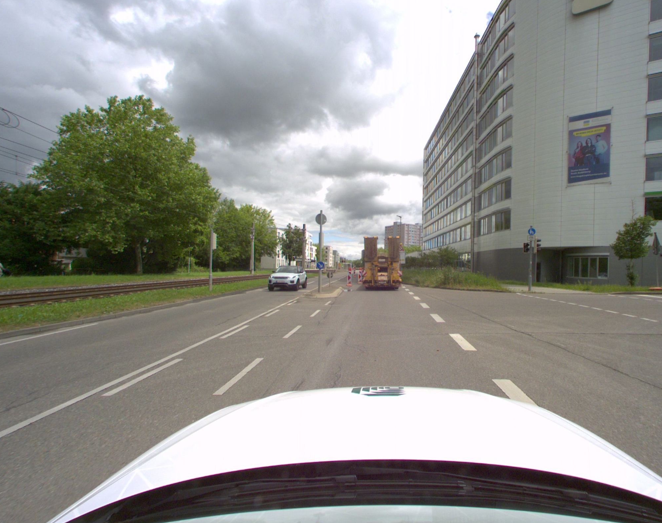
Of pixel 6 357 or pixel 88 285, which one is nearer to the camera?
pixel 6 357

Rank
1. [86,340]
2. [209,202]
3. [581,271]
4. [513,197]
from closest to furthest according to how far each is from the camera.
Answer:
[86,340], [581,271], [513,197], [209,202]

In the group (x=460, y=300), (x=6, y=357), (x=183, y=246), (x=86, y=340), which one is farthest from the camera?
(x=183, y=246)

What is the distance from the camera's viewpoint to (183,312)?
11675 millimetres

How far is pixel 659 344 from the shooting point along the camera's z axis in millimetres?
5458

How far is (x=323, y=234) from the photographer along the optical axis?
17.6 m

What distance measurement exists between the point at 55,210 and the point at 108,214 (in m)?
4.87

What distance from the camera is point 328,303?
13.7 meters

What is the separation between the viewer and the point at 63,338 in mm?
7764

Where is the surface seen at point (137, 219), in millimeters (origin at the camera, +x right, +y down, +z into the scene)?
(-17083, -3763, 31622)

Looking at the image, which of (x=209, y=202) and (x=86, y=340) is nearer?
(x=86, y=340)

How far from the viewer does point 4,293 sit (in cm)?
1843

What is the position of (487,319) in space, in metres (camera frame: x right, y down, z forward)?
(4.59, 1.66, 8.79)

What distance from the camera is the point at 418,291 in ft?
63.3

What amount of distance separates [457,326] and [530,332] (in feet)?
5.57

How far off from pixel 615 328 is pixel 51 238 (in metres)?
39.3

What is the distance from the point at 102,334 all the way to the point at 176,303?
217 inches

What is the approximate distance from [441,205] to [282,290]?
47468mm

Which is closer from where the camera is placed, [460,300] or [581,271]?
[460,300]

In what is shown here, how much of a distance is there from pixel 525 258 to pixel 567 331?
26761 mm

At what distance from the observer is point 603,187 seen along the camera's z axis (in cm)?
2498

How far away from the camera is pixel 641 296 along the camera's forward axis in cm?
1303

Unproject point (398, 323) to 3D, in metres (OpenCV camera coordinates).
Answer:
(1.85, 1.65, 8.37)
